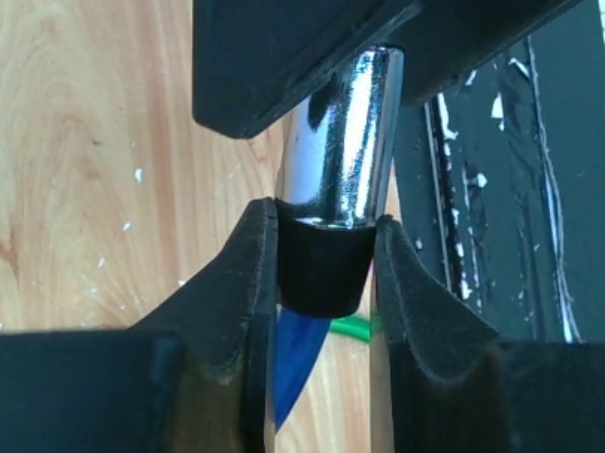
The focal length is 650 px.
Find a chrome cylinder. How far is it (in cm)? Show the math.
Pixel: (341, 124)
Opposite edges: (288, 128), (393, 143)
Apparent size = √((393 - 288)² + (143 - 128)²) = 106 px
Real size ≈ 2.2 cm
Depth = focal length · real size / apparent size = 650 · 2.2 / 106 = 13.5 cm
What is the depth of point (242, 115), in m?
0.11
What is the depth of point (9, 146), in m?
0.31
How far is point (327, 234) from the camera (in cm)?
13.1
